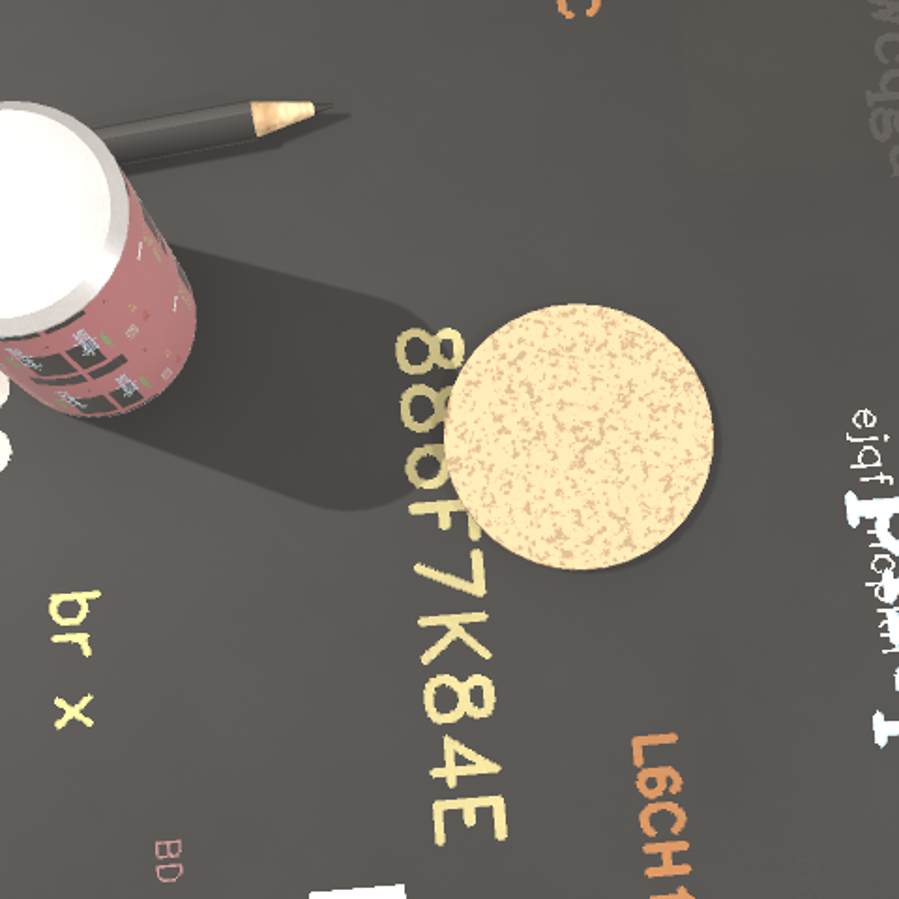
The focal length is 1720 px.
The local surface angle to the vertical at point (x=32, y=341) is 1 deg.
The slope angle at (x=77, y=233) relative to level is 0 deg.
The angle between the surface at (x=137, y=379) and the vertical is 0 deg.
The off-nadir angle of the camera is 10 deg.
